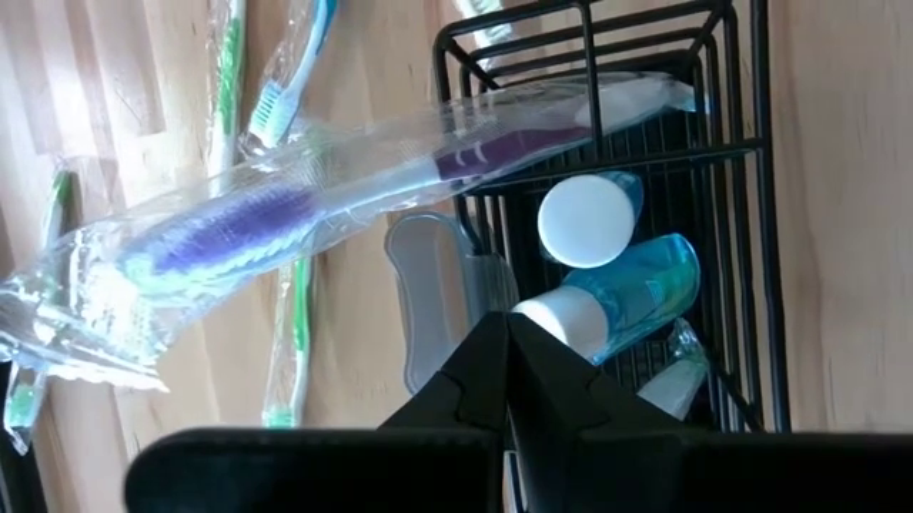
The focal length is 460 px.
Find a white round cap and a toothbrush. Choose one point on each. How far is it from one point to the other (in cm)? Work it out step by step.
White round cap: at (588, 220), depth ≈ 11.0 cm
Toothbrush: at (277, 101), depth ≈ 23.0 cm
Gap across the image ≈ 14.0 cm
Depth gap = 23.0 − 11.0 = 12.0 cm
Straight-line distance = √(gap across the image² + depth gap²) = √(14.0² + 12.0²) = 18.4 cm
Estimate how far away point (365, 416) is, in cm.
25.5
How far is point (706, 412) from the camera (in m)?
0.186
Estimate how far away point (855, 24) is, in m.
0.170
